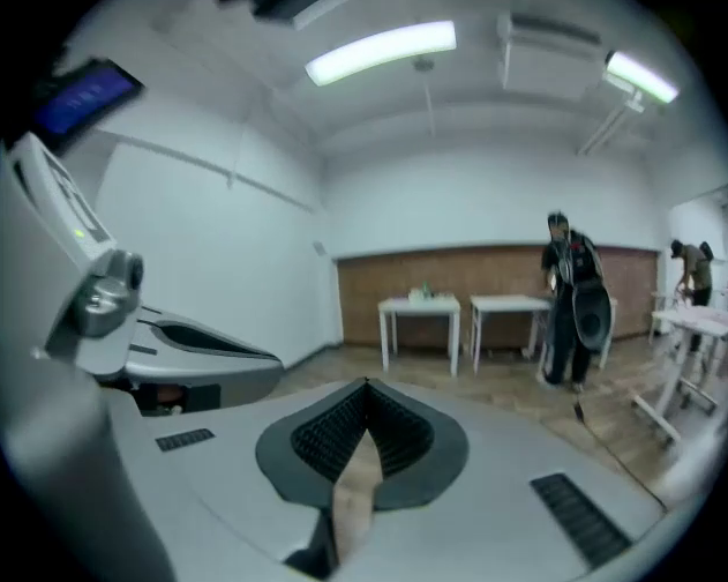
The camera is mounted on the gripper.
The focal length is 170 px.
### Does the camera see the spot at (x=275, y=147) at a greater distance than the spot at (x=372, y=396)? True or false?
true

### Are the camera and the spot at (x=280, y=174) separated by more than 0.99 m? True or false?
true

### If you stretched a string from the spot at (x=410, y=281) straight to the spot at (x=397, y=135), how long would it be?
Straight-line distance, the spot at (x=410, y=281) to the spot at (x=397, y=135): 2.11 m.

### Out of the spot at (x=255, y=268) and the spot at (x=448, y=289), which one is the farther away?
Of the pair the spot at (x=255, y=268) and the spot at (x=448, y=289), the one farther out is the spot at (x=448, y=289).

